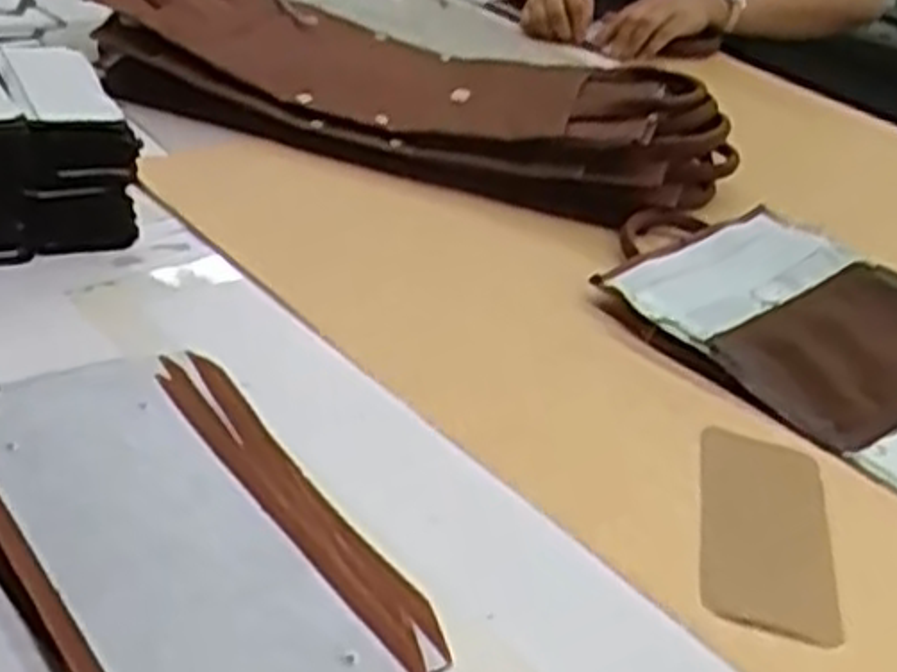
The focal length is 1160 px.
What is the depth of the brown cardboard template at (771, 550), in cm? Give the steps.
Opposite edges: (771, 443), (771, 633)
Physical size: about 10.6 cm
Apparent size = 633 - 443 = 190 px
Depth = focal length * physical size / apparent size = 1160 * 10.6 / 190 = 64.7 cm
